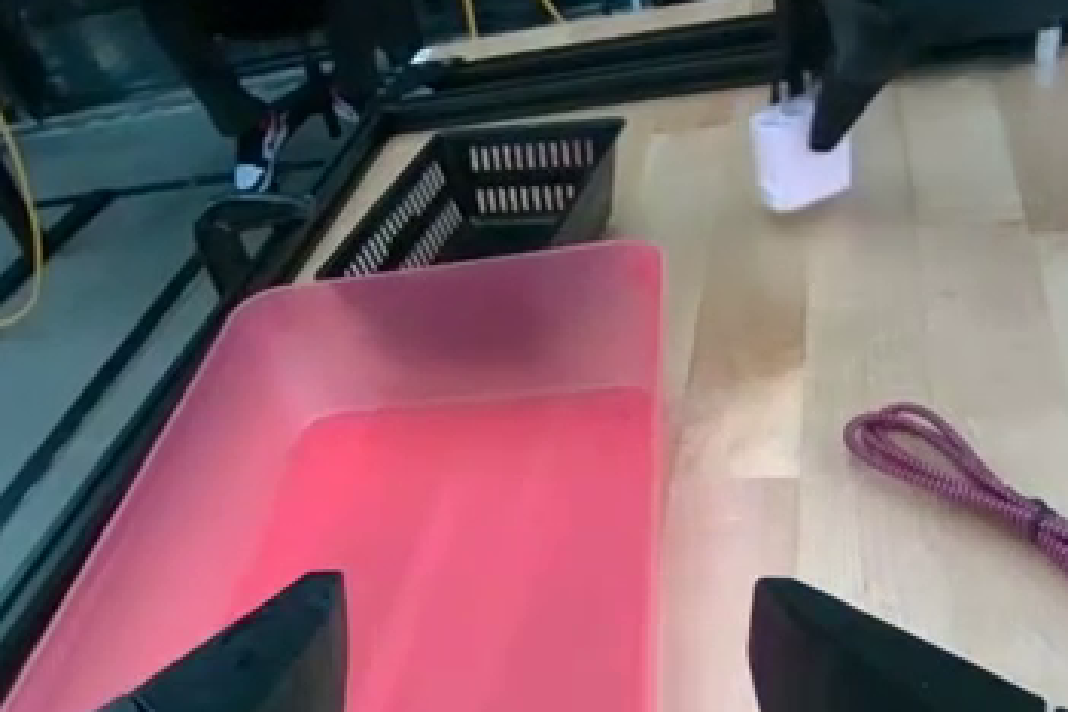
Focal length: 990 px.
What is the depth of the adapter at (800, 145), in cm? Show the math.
Real span ≈ 5.4 cm
Edges: (794, 97), (808, 208)
Span in the image = √((808 - 794)² + (208 - 97)²) = 112 px
Depth = focal length · real span / span in the image = 990 · 5.4 / 112 = 47.7 cm
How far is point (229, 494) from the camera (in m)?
0.403
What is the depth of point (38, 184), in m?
3.286
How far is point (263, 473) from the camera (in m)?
0.430
